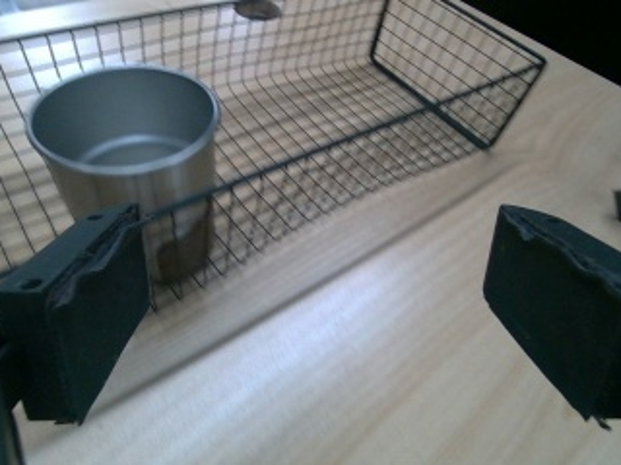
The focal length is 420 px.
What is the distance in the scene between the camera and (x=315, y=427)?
7.54 inches

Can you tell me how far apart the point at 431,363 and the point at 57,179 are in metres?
0.195

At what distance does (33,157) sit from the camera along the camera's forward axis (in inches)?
10.33

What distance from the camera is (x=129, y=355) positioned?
197 millimetres

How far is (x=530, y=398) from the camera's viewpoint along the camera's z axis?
0.217m

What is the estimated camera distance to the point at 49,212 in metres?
0.239

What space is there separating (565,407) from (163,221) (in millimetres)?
217

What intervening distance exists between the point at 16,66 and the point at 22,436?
28.7cm

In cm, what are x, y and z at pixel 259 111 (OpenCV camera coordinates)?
(-4.0, -9.4, 32.7)

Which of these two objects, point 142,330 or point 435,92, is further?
point 435,92

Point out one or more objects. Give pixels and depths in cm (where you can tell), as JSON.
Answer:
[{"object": "mesh", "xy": [424, 107]}, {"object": "cup", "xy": [125, 146], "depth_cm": 22.0}]

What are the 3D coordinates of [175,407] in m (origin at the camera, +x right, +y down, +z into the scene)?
(-0.061, 0.079, 0.187)

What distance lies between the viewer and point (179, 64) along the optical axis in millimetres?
347

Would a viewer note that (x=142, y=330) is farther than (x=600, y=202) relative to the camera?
No

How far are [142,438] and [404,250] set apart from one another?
0.573 ft

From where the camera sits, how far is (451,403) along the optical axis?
20.9 centimetres

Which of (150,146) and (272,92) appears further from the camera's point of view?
(272,92)

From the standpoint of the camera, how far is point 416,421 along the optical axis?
201 mm
